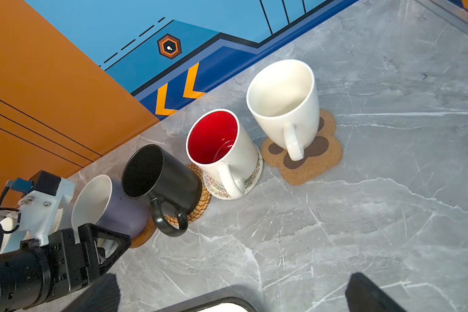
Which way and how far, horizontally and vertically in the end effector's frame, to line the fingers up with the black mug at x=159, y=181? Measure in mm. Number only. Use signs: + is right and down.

(-99, 78)

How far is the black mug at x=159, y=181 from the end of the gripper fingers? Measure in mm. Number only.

234

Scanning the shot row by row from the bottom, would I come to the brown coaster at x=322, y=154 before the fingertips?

no

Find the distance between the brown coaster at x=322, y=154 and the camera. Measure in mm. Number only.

316

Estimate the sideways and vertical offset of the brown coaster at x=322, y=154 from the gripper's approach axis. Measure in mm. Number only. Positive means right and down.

(125, 54)

